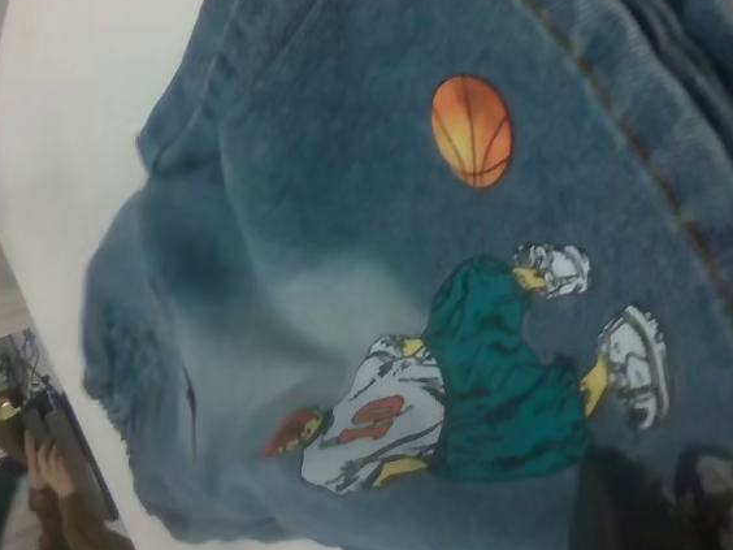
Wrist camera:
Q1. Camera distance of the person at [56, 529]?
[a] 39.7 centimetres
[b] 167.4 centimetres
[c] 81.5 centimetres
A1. [b]

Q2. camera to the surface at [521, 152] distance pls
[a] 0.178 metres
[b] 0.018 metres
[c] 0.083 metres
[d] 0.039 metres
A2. [a]

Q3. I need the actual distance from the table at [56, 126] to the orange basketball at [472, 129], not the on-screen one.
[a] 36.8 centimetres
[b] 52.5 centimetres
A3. [a]

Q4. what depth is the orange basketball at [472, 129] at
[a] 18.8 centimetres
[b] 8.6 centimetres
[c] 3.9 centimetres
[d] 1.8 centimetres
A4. [a]

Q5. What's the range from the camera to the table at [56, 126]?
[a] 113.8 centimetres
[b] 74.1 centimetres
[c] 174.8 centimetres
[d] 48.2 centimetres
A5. [d]

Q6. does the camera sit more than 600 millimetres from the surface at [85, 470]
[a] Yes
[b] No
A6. [a]

